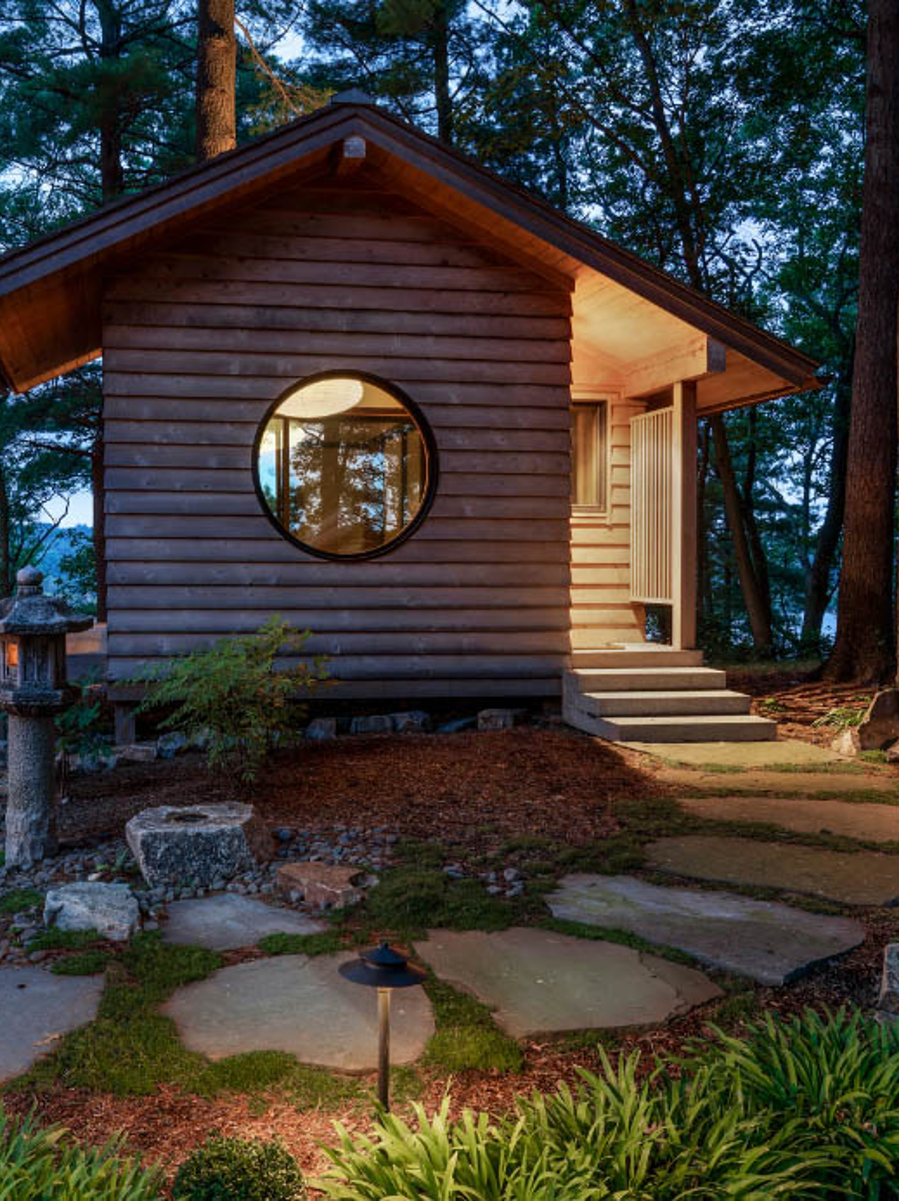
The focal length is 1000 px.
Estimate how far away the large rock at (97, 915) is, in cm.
383.6
